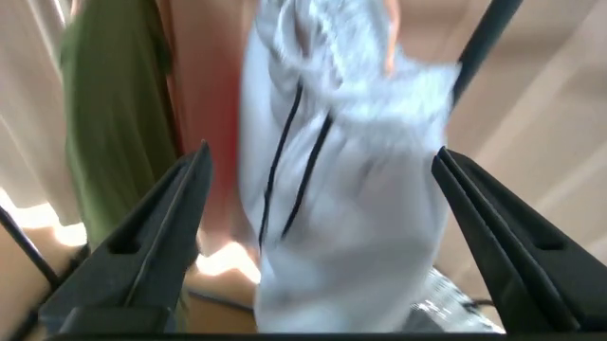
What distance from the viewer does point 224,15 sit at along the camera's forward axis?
1.503 feet

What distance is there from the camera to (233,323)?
90.7 cm

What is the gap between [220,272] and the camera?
993 mm

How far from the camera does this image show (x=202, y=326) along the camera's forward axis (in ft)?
2.89
